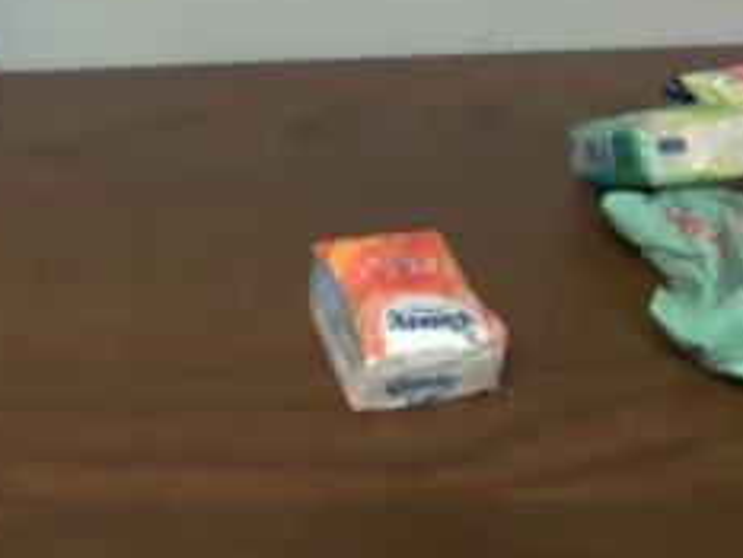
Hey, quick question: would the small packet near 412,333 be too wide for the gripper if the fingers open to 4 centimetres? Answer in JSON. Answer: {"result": true}
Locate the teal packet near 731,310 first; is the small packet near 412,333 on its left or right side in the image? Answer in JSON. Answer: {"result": "left"}
